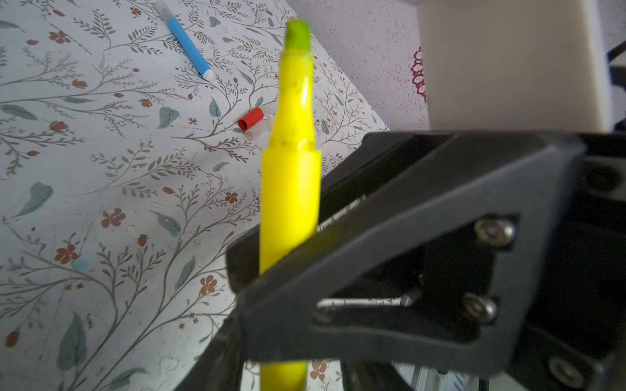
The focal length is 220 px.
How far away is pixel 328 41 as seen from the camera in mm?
582

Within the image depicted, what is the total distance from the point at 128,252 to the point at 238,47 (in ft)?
1.135

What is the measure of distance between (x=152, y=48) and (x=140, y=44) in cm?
1.3

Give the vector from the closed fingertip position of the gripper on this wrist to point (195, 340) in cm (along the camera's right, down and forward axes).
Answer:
(-8.0, 6.1, 8.4)

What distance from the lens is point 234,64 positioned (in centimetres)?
35.3

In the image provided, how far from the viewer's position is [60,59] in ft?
0.729

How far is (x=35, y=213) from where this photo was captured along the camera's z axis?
0.537 ft

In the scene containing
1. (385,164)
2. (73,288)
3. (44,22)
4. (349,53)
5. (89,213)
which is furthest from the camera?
(349,53)

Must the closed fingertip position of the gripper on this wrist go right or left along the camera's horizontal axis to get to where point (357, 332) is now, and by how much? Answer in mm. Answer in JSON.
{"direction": "right", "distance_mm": 16}

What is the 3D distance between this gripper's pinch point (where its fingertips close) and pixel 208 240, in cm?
14.9

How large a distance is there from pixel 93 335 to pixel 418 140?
228 millimetres

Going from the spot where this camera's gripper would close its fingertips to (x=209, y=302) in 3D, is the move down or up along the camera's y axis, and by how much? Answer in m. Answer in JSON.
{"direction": "down", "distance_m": 0.040}

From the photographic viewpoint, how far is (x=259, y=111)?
12.17 inches

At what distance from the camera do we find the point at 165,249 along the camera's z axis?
7.70 inches

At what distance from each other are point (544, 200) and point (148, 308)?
22.6 cm

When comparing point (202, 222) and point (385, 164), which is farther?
point (202, 222)

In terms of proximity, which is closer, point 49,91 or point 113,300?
point 113,300

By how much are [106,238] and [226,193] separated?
108 millimetres

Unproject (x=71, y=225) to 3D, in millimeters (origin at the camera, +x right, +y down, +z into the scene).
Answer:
(-174, 24, 171)

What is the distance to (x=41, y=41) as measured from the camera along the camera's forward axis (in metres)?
0.220

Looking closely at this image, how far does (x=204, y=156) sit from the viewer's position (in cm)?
25.5

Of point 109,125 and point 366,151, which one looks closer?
point 366,151

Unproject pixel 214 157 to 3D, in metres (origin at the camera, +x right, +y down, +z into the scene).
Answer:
(-0.095, -0.039, 0.260)

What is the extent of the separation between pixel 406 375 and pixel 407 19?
0.599 m

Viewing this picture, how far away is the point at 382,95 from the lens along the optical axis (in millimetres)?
557

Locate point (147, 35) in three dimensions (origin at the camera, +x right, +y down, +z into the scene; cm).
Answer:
(-19.5, -19.6, 29.2)

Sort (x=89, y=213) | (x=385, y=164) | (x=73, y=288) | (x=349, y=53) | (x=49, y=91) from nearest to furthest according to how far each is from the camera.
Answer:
1. (x=385, y=164)
2. (x=73, y=288)
3. (x=89, y=213)
4. (x=49, y=91)
5. (x=349, y=53)
